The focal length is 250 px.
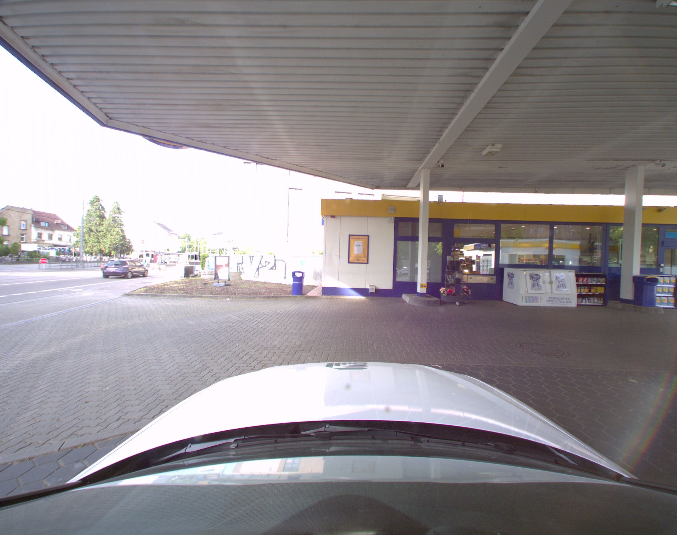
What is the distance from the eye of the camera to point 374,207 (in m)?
9.24

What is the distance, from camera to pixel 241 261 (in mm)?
18802

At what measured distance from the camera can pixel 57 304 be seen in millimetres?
9367

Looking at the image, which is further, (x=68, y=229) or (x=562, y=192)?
(x=68, y=229)

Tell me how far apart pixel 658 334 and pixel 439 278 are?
516cm

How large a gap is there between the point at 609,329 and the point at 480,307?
8.92 feet

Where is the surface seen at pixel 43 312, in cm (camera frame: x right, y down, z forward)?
(-943, 143, 797)

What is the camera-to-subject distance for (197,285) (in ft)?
43.9

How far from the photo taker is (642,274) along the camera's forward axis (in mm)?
8638

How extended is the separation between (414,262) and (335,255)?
2923mm

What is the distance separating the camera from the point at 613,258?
890cm

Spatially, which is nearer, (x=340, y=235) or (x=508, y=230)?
(x=340, y=235)

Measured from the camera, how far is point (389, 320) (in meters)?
6.30

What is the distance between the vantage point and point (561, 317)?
680 cm

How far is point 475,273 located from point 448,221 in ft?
6.98

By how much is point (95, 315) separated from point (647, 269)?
60.0 feet

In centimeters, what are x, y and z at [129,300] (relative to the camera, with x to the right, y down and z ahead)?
(-848, 136, 1008)

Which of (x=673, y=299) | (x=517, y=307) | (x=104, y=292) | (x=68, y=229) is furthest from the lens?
(x=68, y=229)

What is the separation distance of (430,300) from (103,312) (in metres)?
10.1

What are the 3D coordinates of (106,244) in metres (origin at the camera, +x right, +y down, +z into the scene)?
(-58.03, -5.29, 62.00)

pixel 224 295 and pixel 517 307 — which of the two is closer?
pixel 517 307

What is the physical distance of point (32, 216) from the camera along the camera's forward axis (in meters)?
61.7

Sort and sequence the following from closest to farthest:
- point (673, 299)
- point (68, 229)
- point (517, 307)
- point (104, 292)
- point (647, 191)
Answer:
1. point (517, 307)
2. point (673, 299)
3. point (647, 191)
4. point (104, 292)
5. point (68, 229)
